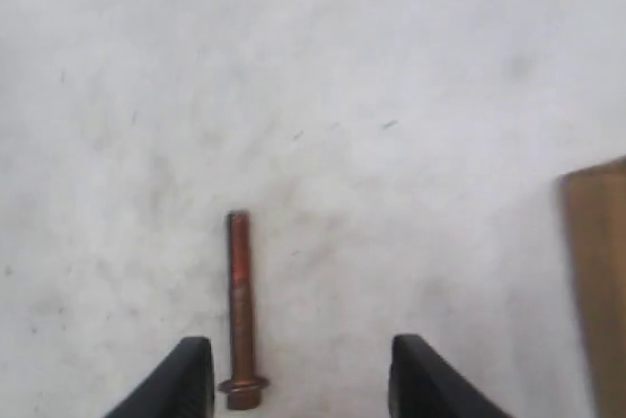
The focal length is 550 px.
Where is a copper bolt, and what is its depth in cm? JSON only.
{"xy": [244, 386], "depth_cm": 18.2}
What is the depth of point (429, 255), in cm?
19.4
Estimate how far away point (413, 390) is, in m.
0.10
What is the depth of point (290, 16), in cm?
17.5
